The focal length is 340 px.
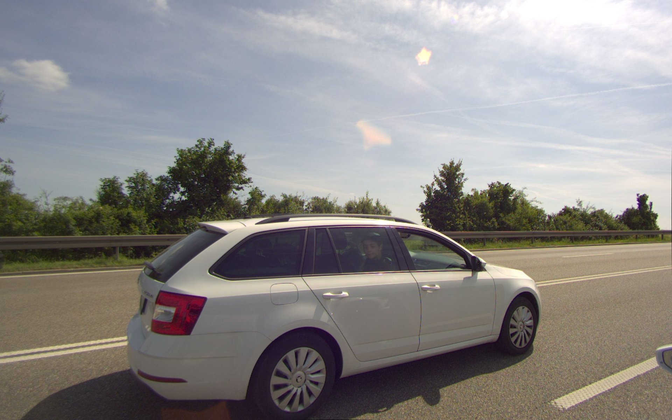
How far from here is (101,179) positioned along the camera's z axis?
13.0 meters

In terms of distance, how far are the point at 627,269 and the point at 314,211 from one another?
1131 cm

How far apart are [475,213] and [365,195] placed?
319 inches

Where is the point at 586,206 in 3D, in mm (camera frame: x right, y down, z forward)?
(19564, -471, 27185)

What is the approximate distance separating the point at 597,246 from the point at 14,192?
25.2 metres

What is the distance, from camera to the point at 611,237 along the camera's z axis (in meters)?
23.5

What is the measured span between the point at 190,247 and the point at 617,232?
35038mm

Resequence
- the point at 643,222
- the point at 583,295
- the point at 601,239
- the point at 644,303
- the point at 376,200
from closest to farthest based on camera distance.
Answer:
the point at 644,303 → the point at 583,295 → the point at 376,200 → the point at 601,239 → the point at 643,222

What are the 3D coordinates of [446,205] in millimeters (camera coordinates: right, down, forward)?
(6386, -405, 20346)

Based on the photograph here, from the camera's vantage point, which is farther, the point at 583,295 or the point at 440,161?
the point at 440,161

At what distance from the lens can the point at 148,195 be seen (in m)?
13.1

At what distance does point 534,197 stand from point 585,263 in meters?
15.5

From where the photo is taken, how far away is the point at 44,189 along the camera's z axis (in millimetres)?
11283

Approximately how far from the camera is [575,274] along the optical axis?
9.01 metres

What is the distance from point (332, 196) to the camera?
1656cm

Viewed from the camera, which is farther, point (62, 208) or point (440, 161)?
point (440, 161)

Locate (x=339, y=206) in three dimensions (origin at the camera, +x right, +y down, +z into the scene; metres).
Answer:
(0.04, -0.28, 17.31)

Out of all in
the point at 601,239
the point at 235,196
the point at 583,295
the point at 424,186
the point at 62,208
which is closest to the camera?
the point at 583,295

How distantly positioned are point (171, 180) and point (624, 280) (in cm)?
1529

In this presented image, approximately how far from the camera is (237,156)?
15360 millimetres

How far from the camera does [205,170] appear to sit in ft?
48.8

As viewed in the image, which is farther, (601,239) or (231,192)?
(601,239)

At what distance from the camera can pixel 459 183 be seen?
22063 mm
